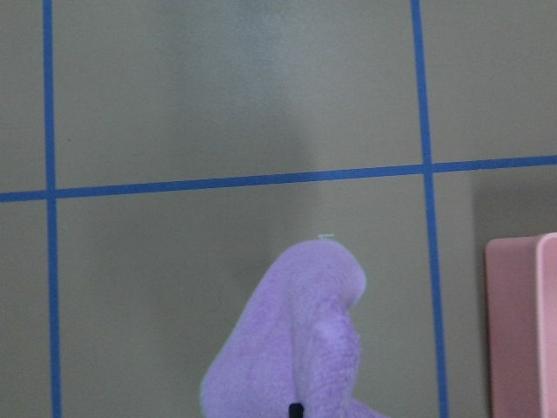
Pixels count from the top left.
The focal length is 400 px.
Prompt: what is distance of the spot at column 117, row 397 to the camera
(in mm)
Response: 417 millimetres

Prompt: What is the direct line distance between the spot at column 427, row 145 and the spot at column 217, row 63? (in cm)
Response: 24.6 centimetres

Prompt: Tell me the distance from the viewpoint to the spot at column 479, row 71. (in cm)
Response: 44.1 centimetres

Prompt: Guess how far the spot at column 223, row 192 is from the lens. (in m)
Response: 0.431 metres

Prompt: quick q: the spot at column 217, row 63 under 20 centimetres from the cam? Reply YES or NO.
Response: NO

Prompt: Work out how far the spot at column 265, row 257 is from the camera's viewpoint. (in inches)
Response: 16.9 inches

